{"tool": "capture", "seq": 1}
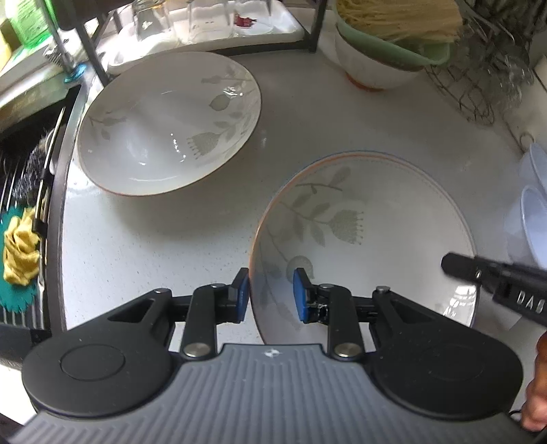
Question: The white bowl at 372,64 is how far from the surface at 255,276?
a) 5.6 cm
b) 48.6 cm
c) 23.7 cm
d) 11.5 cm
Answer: c

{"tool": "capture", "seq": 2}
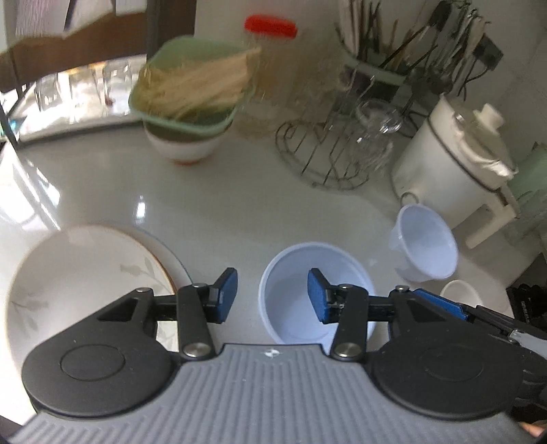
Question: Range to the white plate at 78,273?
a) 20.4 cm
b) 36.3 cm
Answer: a

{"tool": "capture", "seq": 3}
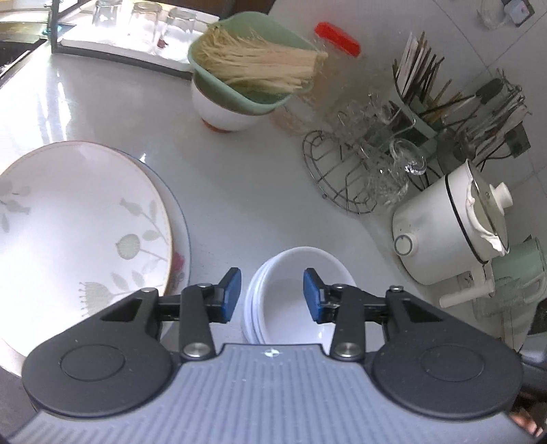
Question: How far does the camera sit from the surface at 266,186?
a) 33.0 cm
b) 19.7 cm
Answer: a

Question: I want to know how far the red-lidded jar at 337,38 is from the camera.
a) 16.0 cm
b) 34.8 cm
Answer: b

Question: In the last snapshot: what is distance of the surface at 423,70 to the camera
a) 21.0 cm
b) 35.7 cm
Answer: b

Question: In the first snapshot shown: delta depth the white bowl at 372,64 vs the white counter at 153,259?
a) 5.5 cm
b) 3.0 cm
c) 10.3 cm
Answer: b

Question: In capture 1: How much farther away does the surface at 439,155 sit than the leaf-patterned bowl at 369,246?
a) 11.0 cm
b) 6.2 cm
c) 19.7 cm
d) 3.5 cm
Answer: b

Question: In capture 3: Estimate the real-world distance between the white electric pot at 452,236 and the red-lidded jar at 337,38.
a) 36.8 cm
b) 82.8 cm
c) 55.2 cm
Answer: a

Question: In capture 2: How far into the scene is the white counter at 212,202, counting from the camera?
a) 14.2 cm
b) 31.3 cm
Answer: b

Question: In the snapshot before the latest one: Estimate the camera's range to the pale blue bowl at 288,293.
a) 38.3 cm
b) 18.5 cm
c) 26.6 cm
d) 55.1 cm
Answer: c

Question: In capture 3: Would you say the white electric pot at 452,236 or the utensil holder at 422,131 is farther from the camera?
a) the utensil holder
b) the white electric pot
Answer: a

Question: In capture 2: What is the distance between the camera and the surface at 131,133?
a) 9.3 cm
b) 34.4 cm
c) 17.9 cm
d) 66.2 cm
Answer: b

